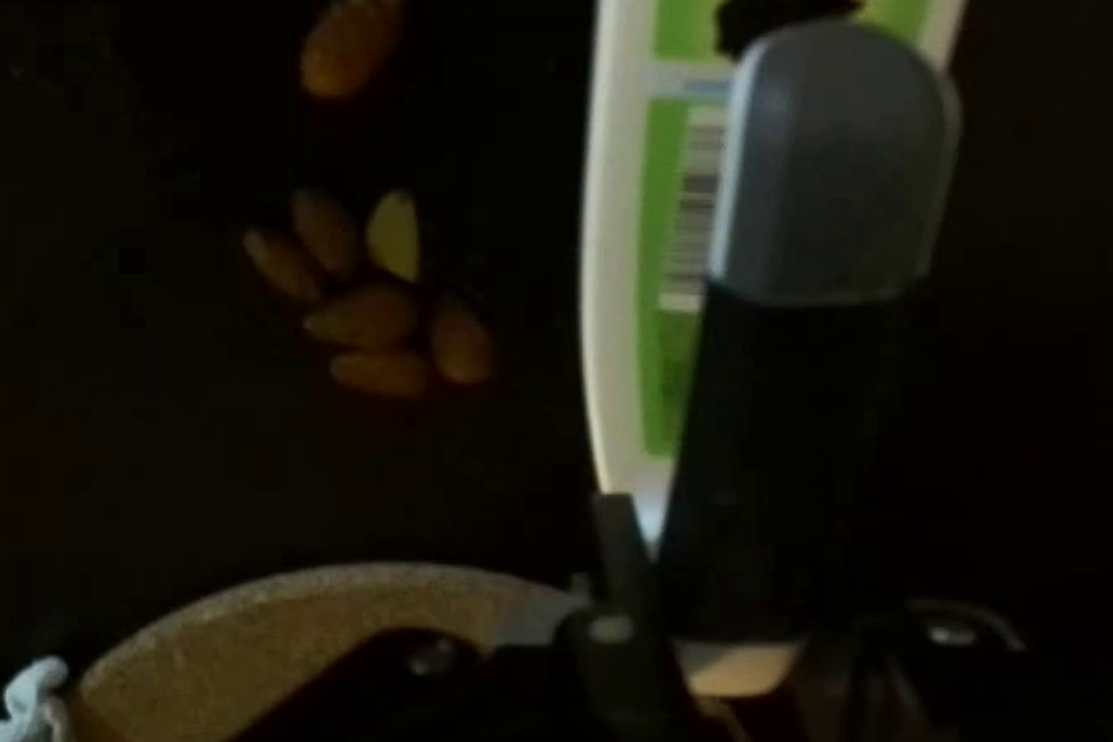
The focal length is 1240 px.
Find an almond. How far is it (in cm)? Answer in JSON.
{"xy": [370, 321], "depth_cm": 23.1}
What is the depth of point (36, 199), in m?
0.216
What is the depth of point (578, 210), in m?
0.222
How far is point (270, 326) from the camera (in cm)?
23.0
